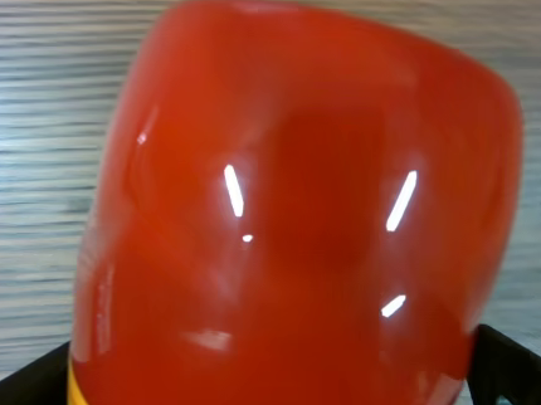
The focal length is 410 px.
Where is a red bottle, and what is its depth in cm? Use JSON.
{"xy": [300, 224], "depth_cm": 9.1}
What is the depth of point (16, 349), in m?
0.098
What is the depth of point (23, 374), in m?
0.067
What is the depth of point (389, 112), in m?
0.097
